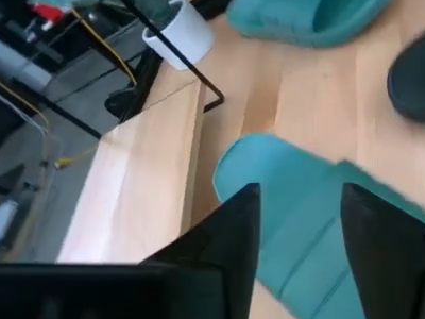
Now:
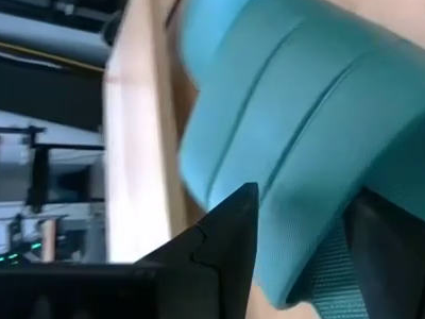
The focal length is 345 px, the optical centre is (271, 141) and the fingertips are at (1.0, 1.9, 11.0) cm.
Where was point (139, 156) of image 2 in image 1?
[141, 223]
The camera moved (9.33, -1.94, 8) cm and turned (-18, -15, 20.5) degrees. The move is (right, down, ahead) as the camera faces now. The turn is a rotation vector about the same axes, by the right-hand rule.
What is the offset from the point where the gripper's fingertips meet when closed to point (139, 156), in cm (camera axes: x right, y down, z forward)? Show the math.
Same point in image 1: (141, 223)
Lens distortion: small
Without the rotation = (141, 223) rotated by (18, 15, -20.5) degrees = (253, 135)
Disparity in x = 253 − 139 = 114 px
Pixels from centre = 253 − 271 = -18 px
Depth = (focal length × move right − pixels from centre × move ahead) / disparity = (345 × 9.33 − (-18) × 8) / 114 = (3218.85 − (-144)) / 114 = 3362.85 / 114 = 29.5 cm
Right of the camera = (x − centre x) × depth / focal length = (139 − 271) × 29.5 / 345 = -11.3 cm
Down from the camera = (y − centre y) × depth / focal length = (156 − 141) × 29.5 / 345 = 1.3 cm
Offset = (right, down, depth) − fingertips = (-11.3, 1.3, 29.5) − (1.0, 1.9, 11.0) = (-12.3, -0.6, 18.5) cm
If I closed now, would that point be between the fingertips? no
